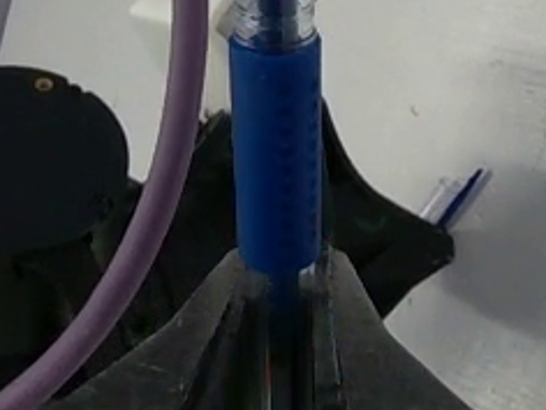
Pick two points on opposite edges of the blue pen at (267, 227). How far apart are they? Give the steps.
Actual span ~ 1.0 cm
Endpoints: (239, 227), (320, 227)
Span in the image = 320 - 239 = 81 px
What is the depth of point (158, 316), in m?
0.280
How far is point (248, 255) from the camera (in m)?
0.120
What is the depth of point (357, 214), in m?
0.342
